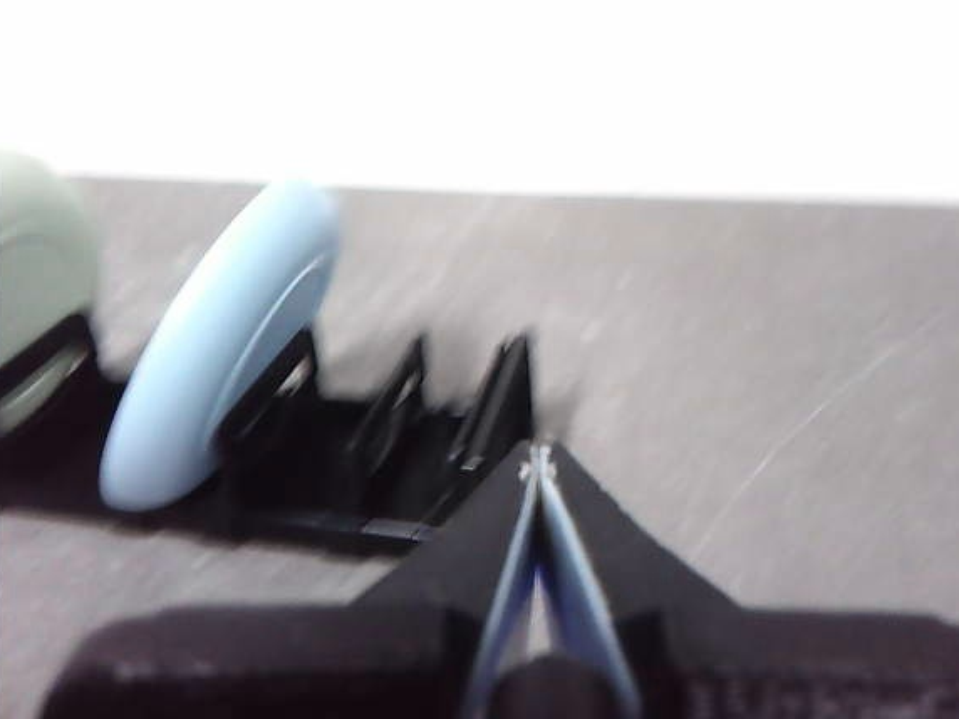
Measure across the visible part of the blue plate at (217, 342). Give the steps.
True span ~ 18.3 cm
Edges: (118, 508), (327, 194)
Apparent span = sqrt((327 - 118)**2 + (508 - 194)**2) = 377 px
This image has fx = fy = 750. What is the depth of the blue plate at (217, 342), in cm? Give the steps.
Distance = focal length * true span / apparent span = 750 * 18.3 / 377 = 36.4 cm
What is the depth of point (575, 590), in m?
0.092
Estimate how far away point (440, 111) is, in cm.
81.1
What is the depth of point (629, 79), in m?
0.757
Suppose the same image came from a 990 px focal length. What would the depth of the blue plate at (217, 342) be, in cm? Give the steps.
Distance = focal length * true span / apparent span = 990 * 18.3 / 377 = 48.1 cm
